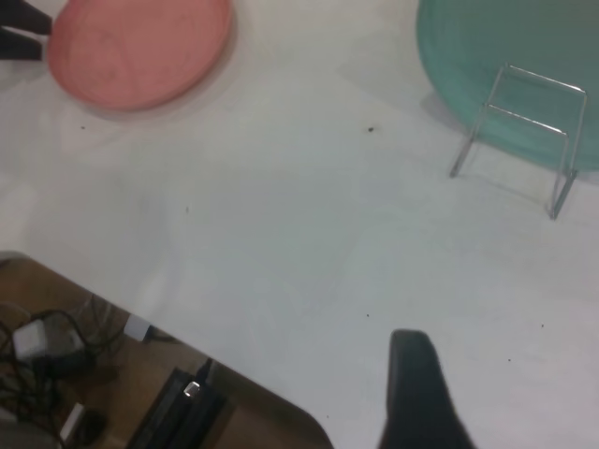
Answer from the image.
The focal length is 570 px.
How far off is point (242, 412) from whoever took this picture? 1.318 meters
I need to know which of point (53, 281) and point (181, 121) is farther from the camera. point (53, 281)
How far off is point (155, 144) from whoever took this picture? 0.563 meters
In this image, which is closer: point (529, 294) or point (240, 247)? point (529, 294)
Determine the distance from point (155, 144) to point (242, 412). 0.910 meters
